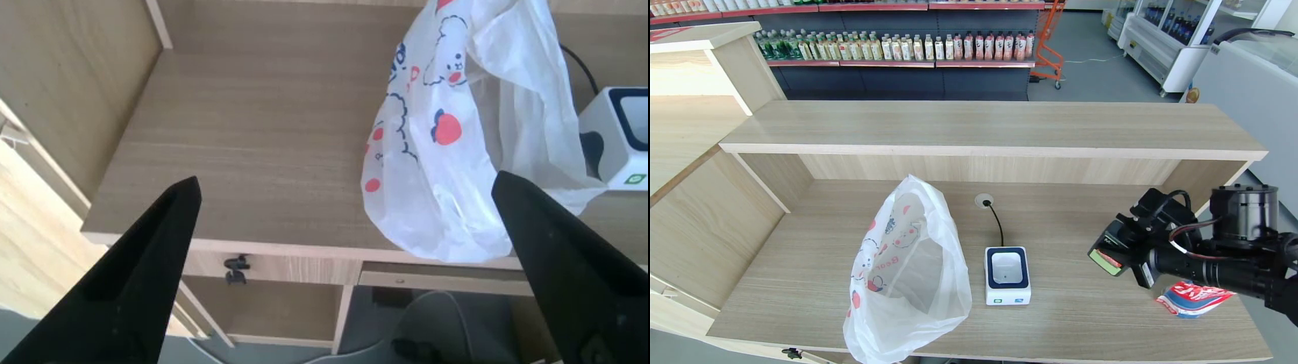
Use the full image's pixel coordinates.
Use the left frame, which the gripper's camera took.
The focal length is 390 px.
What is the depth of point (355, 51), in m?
0.60
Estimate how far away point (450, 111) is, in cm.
32.4
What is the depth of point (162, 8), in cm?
55.7
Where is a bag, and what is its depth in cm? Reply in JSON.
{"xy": [462, 138], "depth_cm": 32.1}
